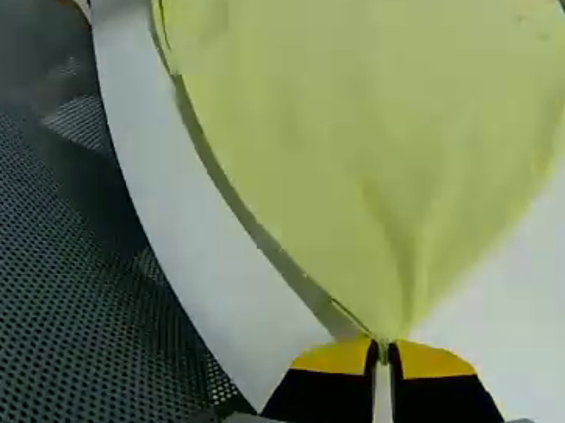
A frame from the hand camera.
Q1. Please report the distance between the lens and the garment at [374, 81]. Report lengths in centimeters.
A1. ~18.4cm.

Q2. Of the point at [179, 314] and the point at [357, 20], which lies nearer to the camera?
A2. The point at [179, 314].

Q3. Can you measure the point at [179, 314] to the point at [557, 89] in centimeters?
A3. ~28.4cm.

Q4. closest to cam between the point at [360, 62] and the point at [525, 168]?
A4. The point at [525, 168].

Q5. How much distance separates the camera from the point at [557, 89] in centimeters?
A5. ~16.3cm.

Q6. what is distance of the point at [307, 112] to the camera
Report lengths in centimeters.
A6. ~18.1cm.

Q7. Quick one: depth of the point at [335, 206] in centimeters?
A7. ~15.6cm.

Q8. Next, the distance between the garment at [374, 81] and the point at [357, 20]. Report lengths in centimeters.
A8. ~6.8cm.

